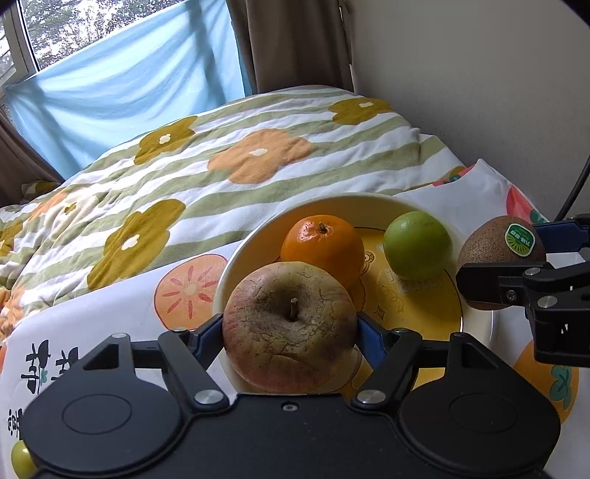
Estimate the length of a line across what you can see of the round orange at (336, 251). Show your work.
True size ≈ 5.8 cm
Endpoints: (290, 230), (363, 264)
Size in the image = sqrt((363 - 290)^2 + (264 - 230)^2) = 81 px
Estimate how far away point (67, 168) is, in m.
1.13
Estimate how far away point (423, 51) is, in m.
0.65
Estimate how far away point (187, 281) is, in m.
0.25
